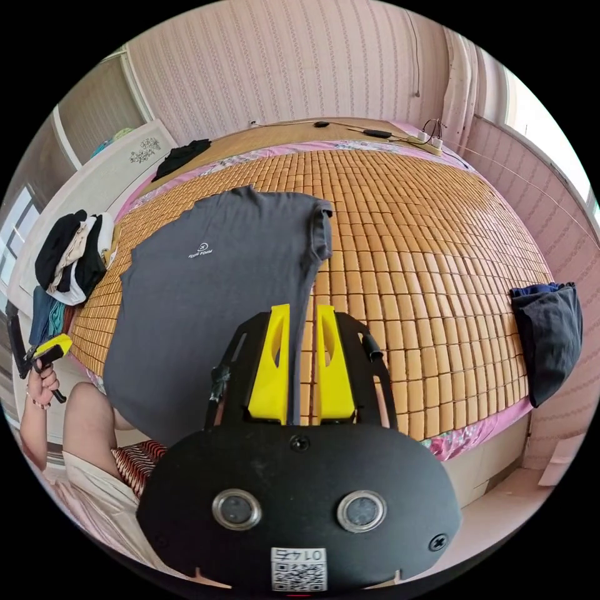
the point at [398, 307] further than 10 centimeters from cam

Yes.

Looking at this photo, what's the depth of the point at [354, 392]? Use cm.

6.4 centimeters.

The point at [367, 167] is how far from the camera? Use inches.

16.3 inches.

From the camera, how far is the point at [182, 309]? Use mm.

273 millimeters.

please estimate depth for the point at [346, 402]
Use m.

0.060 meters.

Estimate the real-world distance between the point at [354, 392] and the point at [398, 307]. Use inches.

8.0 inches.

